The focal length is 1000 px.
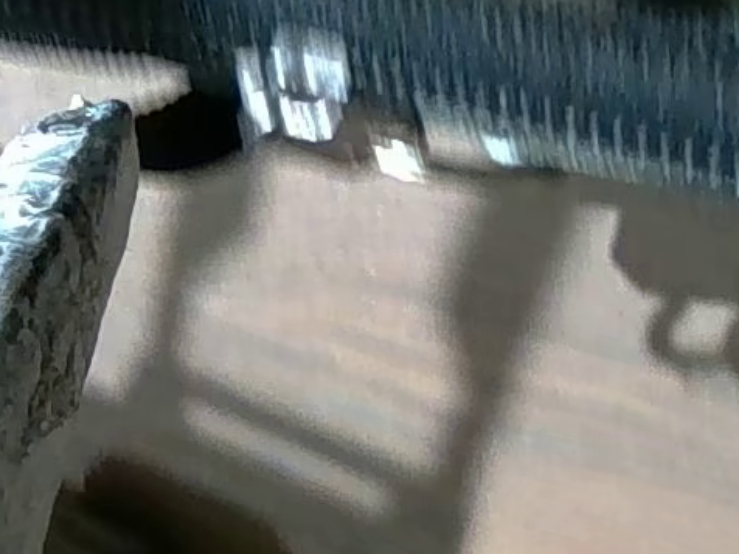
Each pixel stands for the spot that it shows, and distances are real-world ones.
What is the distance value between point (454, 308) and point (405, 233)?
0.079 feet

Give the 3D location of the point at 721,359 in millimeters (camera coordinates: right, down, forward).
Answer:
(87, 20, 246)

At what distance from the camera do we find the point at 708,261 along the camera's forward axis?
0.775 ft

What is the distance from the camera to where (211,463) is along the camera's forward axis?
340mm

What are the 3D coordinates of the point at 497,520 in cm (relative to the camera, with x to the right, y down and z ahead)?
(3.8, 7.1, 29.8)

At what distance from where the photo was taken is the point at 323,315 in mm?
294

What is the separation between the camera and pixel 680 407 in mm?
256

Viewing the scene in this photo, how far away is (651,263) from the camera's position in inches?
9.55

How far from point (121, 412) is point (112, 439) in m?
0.014

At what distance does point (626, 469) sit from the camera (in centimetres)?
27.1

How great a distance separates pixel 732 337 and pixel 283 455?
5.81 inches

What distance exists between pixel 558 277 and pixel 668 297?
0.092 ft

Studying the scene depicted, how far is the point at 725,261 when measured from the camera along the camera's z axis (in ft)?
0.770

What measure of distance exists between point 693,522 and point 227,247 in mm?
151

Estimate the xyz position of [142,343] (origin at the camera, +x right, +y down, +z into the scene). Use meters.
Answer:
(-0.073, 0.021, 0.331)

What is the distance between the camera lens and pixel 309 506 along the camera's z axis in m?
0.328

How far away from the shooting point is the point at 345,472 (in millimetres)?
316
